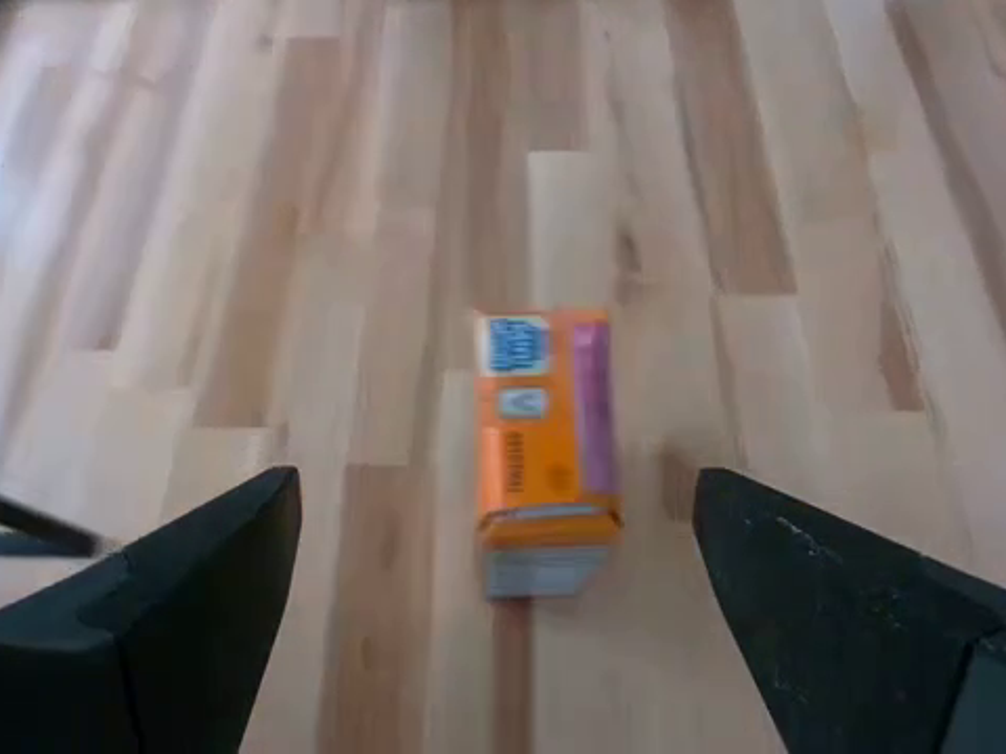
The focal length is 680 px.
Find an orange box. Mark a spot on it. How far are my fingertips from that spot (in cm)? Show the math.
Where the fingertips would meet: at (507, 501), depth ≈ 11.0 cm
Orange box: at (550, 516), depth ≈ 18.2 cm
Ahead = object depth - fingertip depth = 18.2 - 11.0 = 7.2 cm
Right of the fingertips ≈ 1.8 cm
Down from the fingertips ≈ 1.7 cm
Distance = sqrt(ahead^2 + right^2 + down^2) = sqrt(7.2^2 + 1.8^2 + 1.7^2) = 7.6 cm
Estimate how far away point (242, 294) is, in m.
0.377
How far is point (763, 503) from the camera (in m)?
0.090
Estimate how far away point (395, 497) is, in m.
0.316
